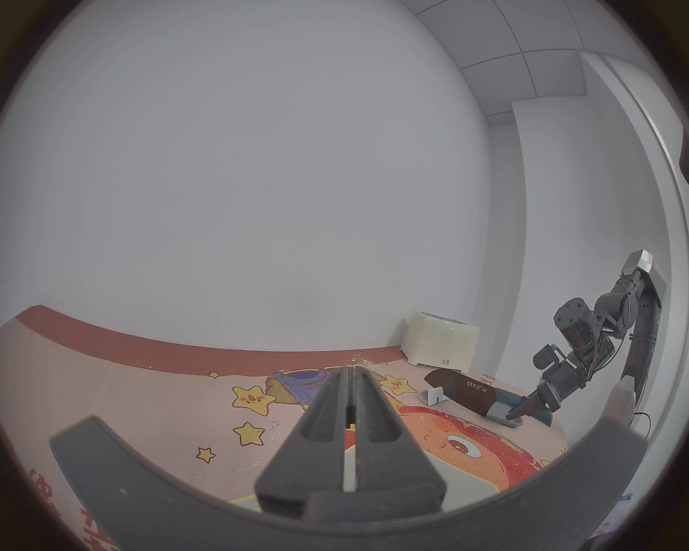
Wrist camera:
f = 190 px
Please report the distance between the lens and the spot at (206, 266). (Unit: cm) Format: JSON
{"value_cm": 30.0}
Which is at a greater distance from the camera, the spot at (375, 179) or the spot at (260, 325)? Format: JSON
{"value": "spot at (375, 179)"}
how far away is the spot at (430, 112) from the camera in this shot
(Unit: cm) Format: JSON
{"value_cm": 62.8}
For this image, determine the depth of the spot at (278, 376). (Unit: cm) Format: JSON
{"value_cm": 30.6}
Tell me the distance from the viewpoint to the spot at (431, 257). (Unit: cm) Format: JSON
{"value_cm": 73.4}
